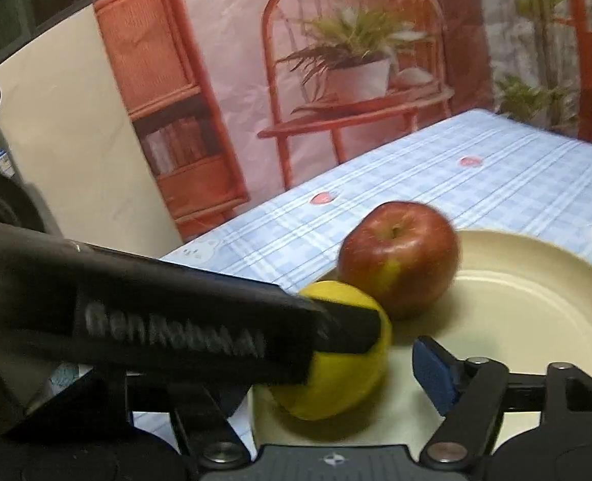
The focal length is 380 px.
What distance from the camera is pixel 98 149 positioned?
109.5 centimetres

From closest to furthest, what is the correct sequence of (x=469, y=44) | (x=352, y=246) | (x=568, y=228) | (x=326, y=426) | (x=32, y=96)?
(x=326, y=426), (x=352, y=246), (x=568, y=228), (x=469, y=44), (x=32, y=96)

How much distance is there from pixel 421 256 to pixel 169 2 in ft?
2.54

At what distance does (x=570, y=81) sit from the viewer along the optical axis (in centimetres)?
74.9

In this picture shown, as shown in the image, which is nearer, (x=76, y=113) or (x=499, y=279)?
(x=499, y=279)

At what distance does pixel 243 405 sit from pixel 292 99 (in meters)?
0.72

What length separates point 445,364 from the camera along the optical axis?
10.0cm

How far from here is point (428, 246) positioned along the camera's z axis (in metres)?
0.18

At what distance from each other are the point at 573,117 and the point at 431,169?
795 mm

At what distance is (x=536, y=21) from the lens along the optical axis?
0.69 meters

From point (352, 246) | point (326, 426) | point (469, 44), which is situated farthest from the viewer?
point (469, 44)

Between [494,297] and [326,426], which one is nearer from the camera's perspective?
[326,426]

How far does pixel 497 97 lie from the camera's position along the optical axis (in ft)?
2.62

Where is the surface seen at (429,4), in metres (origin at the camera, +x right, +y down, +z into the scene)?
(0.281, -0.527, 0.688)

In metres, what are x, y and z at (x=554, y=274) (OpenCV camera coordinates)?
(0.147, 0.019, 0.181)

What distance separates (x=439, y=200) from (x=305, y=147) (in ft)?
1.90

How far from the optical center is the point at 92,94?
100.6 centimetres

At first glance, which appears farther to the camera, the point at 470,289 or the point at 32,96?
the point at 32,96

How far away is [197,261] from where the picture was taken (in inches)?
13.50

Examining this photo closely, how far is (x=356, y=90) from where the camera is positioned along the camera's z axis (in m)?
0.79

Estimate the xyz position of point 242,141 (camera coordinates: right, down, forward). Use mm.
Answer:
(-123, -222, 837)

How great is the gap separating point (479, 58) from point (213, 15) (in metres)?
0.61

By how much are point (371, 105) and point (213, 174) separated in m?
0.40
